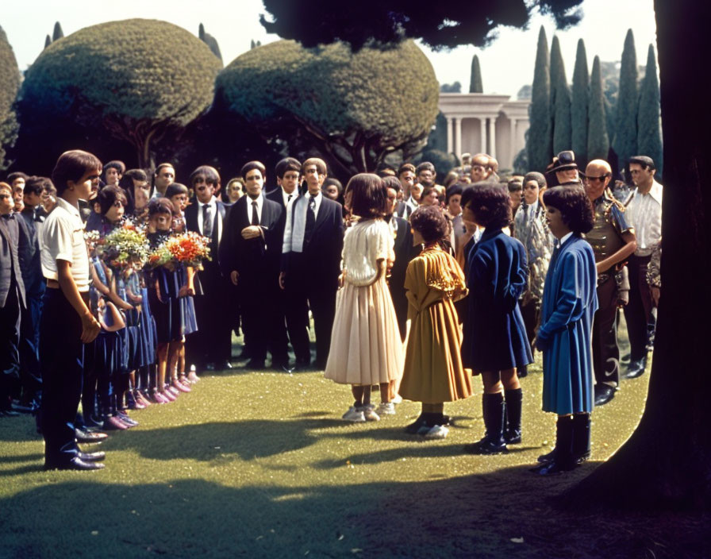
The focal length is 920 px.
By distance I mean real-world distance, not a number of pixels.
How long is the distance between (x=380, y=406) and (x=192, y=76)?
1577 cm

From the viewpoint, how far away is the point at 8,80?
70.8 ft

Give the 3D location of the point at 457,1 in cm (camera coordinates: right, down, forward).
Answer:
(79, -216, 714)

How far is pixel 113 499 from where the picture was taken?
6.04m

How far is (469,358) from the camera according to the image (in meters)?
7.07

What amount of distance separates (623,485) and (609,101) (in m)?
66.7

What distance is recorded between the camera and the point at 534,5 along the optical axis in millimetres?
6953

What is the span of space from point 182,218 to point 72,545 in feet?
17.4

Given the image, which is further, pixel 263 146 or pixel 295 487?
pixel 263 146

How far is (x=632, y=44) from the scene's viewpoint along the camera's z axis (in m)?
43.2

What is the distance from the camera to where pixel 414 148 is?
26.3m

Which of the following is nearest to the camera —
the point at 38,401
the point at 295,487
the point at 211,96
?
the point at 295,487

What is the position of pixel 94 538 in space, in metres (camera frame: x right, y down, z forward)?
(-1.49, 1.49, 5.28)

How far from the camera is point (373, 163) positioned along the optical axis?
1006 inches

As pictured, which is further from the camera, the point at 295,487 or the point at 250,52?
the point at 250,52

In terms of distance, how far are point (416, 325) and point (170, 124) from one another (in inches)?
637

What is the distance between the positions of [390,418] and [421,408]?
30 centimetres

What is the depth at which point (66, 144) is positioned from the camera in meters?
22.3

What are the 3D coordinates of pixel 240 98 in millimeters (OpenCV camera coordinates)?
(-2967, -4639, 23656)

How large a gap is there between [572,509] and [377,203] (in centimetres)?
360

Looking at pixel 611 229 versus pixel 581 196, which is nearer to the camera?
pixel 581 196

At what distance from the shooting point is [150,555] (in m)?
5.00

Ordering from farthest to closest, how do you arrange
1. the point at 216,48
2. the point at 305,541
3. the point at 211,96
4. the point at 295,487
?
the point at 216,48 > the point at 211,96 > the point at 295,487 > the point at 305,541
